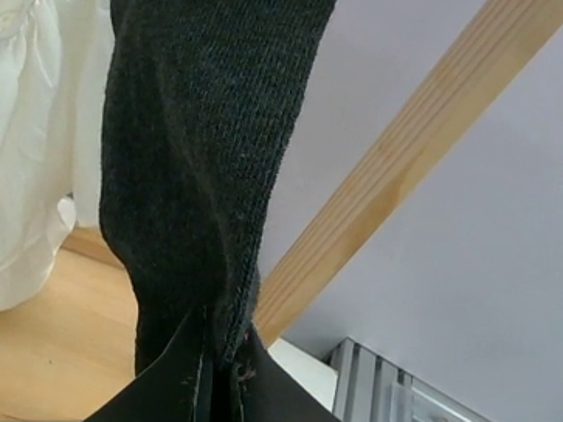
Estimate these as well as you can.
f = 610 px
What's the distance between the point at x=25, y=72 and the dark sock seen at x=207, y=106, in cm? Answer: 23.6 cm.
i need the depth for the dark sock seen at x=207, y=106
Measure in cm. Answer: 12.4 cm.
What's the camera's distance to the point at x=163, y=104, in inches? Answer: 5.5 in.
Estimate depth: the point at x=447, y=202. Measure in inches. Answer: 22.6 in.
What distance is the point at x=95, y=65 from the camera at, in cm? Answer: 33.4 cm.
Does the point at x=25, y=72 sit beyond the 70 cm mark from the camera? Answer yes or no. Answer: No.
